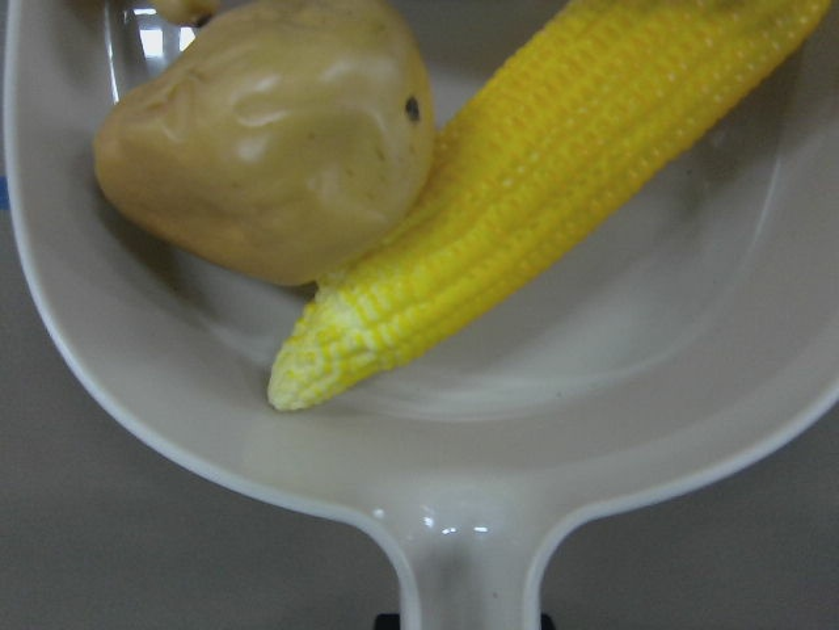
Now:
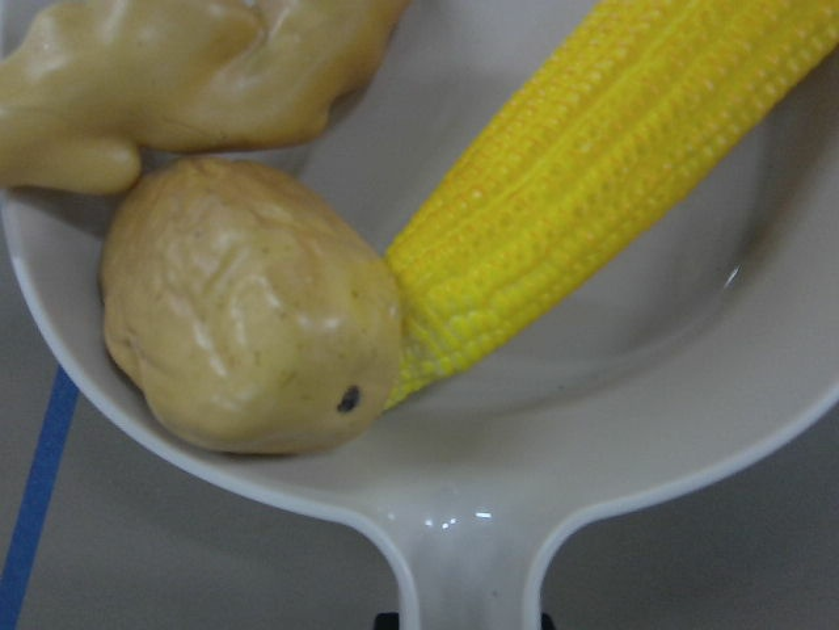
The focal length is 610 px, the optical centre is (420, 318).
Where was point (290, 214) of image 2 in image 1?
moved
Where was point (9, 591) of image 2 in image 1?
out of view
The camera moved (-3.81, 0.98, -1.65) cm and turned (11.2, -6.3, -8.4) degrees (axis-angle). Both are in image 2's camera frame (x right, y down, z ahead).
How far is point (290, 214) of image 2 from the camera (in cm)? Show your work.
Match in image 1: it moved, so can't triangulate
Estimated depth ≈ 13.0 cm
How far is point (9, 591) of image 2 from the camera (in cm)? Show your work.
Match in image 1: out of view, so can't triangulate
Estimated depth ≈ 20.9 cm
